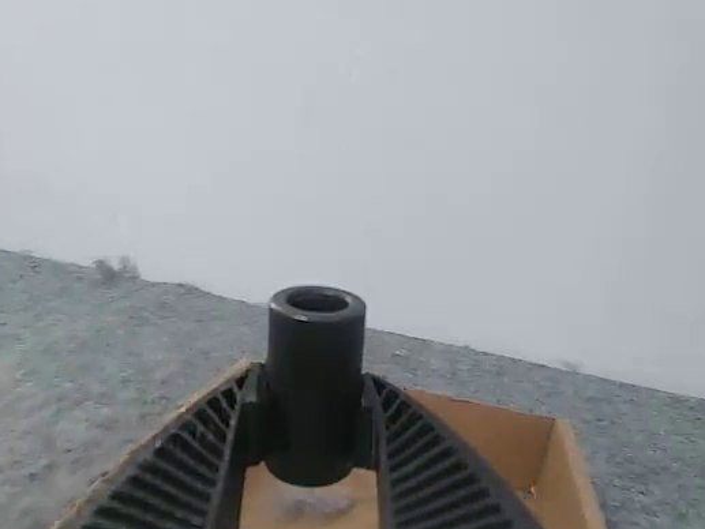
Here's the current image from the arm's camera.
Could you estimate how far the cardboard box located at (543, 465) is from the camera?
roughly 27.8cm
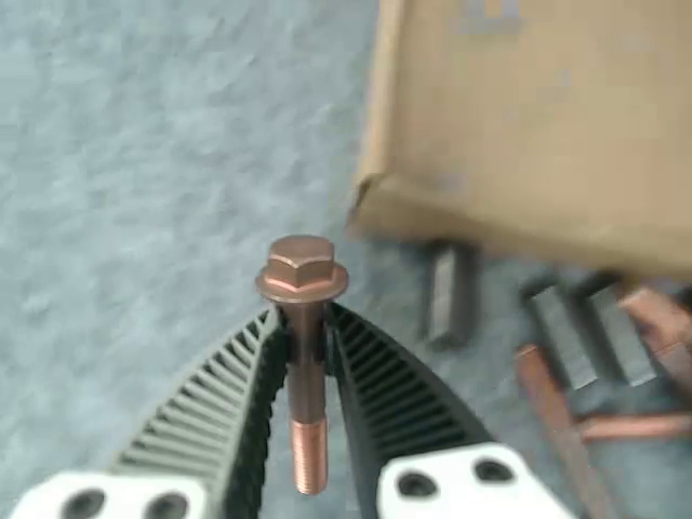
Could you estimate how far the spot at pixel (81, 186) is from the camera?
roughly 18.1cm
